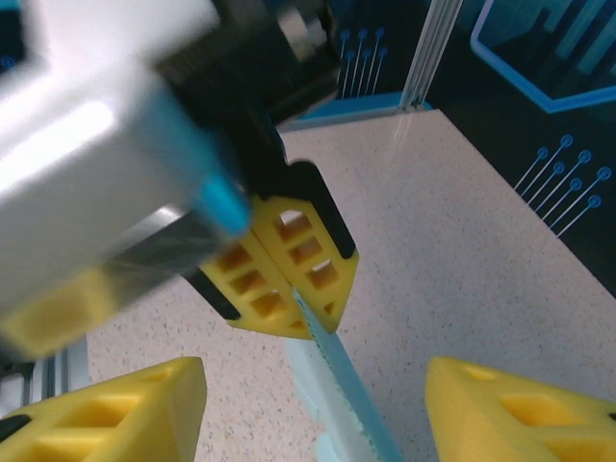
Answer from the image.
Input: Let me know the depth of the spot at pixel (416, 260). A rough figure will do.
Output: About 56 cm
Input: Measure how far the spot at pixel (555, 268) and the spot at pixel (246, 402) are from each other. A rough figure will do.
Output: About 50 cm
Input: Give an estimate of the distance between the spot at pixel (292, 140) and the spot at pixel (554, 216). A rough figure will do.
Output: About 46 cm
